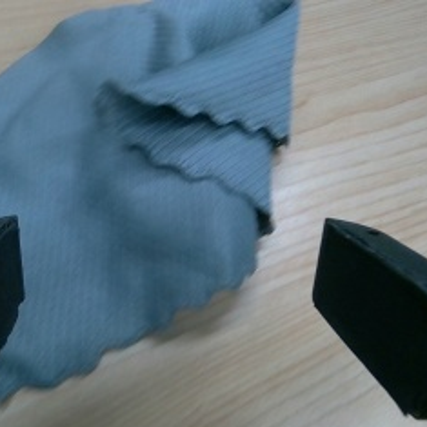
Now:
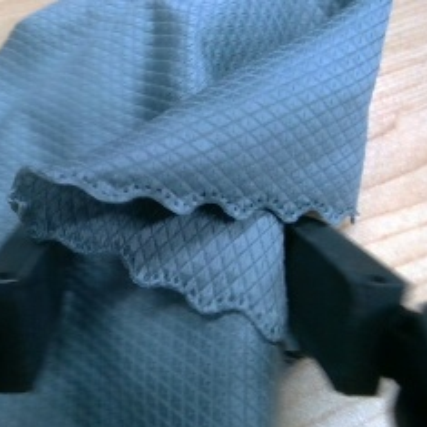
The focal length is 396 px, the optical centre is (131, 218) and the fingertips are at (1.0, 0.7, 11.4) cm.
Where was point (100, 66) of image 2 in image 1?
[119, 47]
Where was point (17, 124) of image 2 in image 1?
[60, 80]
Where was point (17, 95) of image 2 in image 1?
[58, 64]
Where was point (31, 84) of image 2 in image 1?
[69, 58]
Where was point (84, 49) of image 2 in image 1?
[107, 39]
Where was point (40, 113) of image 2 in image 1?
[77, 72]
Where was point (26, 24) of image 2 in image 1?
[63, 24]
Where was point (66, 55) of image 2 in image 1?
[94, 42]
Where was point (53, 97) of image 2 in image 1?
[86, 64]
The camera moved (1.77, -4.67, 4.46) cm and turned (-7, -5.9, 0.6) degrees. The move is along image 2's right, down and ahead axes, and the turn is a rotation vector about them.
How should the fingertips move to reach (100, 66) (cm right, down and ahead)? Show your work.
Same point in image 1: (119, 47)
Lens distortion: small
With the camera's turn undone = (119, 47) rotated by (7, 5.9, -0.6) degrees = (158, -14)
Parallax in y = -14 − 66 = -80 px
Pixels from centre = -14 − 218 = -232 px
Depth = (focal length × move down − pixels from centre × move ahead) / parallax = (396 × (-4.67) − (-232) × 4.46) / (-80) = (-1849.32 − (-1034.72)) / (-80) = -814.6 / (-80) = 10.2 cm
Right of the camera = (x − centre x) × depth / focal length = (100 − 131) × 10.2 / 396 = -0.8 cm
Down from the camera = (y − centre y) × depth / focal length = (66 − 218) × 10.2 / 396 = -3.9 cm
From the fingertips = (right, down, depth) − fingertips = (-0.8, -3.9, 10.2) − (1.0, 0.7, 11.4) = (-1.8, -4.6, -1.2) cm
Would closing now pinch that exact spot? no
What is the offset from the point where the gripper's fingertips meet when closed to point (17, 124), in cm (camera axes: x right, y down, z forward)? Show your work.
Same point in image 1: (60, 80)
Lens distortion: small
With the camera's turn undone = (60, 80) rotated by (7, 5.9, -0.6) degrees = (97, 26)
Parallax in y = 26 − 124 = -98 px
Pixels from centre = 26 − 218 = -192 px
Depth = (focal length × move down − pixels from centre × move ahead) / parallax = (396 × (-4.67) − (-192) × 4.46) / (-98) = (-1849.32 − (-856.32)) / (-98) = -993 / (-98) = 10.1 cm
Right of the camera = (x − centre x) × depth / focal length = (17 − 131) × 10.1 / 396 = -2.9 cm
Down from the camera = (y − centre y) × depth / focal length = (124 − 218) × 10.1 / 396 = -2.4 cm
From the fingertips = (right, down, depth) − fingertips = (-2.9, -2.4, 10.1) − (1.0, 0.7, 11.4) = (-3.9, -3.1, -1.3) cm
Would closing now pinch that exact spot? no
